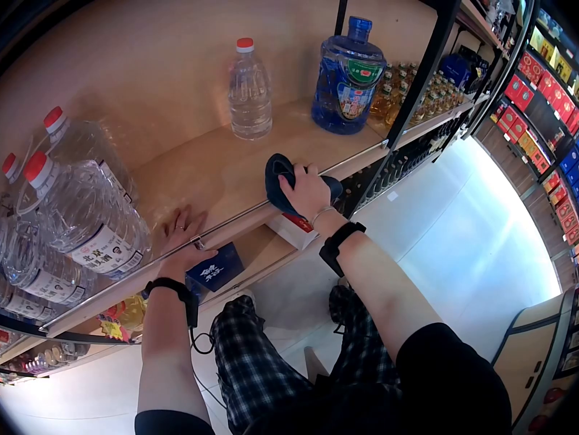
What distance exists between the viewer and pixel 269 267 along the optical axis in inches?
37.97

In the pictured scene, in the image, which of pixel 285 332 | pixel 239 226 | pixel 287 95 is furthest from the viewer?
pixel 285 332

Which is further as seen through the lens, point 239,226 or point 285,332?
point 285,332

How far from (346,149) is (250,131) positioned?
0.273 m

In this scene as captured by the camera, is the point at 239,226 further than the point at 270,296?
No

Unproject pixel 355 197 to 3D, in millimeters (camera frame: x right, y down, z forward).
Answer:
(310, -94, 1018)

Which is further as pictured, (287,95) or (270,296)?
(270,296)

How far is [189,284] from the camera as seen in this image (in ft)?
2.569

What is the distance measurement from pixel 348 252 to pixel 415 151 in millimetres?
1335

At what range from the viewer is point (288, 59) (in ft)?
1.778

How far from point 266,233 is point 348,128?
2.005 feet

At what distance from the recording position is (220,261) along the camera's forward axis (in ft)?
2.332

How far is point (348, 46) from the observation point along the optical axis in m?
0.426

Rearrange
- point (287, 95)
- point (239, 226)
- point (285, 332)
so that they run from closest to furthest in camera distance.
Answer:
point (239, 226)
point (287, 95)
point (285, 332)

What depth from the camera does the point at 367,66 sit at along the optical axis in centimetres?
41.7

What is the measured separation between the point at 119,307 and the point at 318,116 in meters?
0.906

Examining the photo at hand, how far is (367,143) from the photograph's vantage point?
1.980 ft

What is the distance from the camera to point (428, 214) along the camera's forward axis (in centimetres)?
152.0

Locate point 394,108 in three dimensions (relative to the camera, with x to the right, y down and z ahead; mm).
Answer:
(351, -357, 615)

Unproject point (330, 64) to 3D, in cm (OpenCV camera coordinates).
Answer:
(10.6, -38.3, 45.7)

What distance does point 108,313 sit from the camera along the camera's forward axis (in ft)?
1.771

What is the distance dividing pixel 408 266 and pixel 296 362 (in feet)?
3.047

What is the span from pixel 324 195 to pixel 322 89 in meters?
0.330
